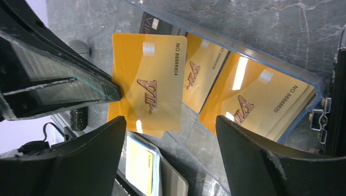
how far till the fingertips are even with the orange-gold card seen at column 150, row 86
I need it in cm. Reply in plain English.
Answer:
The gripper's remaining advance to be level with the orange-gold card seen at column 150, row 86 is 1.6 cm.
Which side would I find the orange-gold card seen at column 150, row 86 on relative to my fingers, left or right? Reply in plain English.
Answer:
Relative to the gripper, the orange-gold card seen at column 150, row 86 is on the left.
